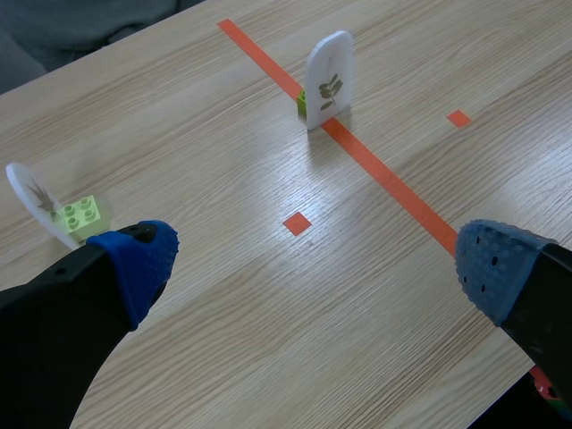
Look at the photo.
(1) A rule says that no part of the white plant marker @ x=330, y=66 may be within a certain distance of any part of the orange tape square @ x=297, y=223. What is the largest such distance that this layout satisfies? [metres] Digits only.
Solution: 0.099
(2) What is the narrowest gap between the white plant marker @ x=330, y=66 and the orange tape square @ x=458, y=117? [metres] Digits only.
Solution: 0.105
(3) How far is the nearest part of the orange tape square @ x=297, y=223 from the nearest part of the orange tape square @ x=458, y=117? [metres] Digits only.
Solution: 0.192
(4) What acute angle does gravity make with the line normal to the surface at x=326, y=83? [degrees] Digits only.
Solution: 87
